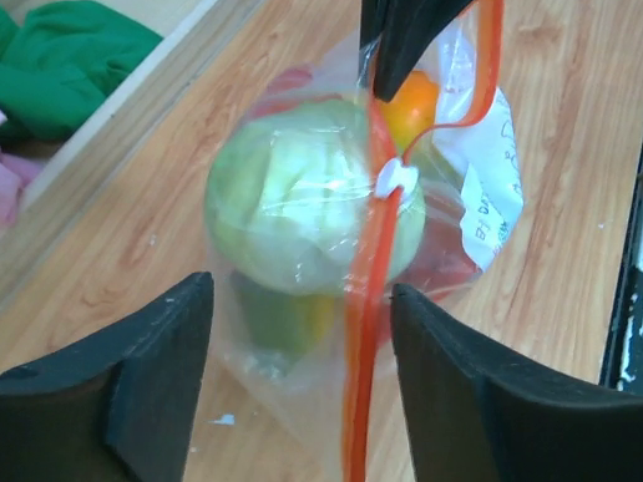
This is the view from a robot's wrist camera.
Point (632, 238) is at a depth of 39.6 centimetres.
Looking through the camera, point (528, 237) is about 39.6 centimetres away.
The z-distance from the camera to point (158, 390) is 9.6 centimetres.
Point (355, 298) appears at a camera distance of 17.9 centimetres.
Point (239, 247) lies at roughly 19.0 centimetres from the camera.
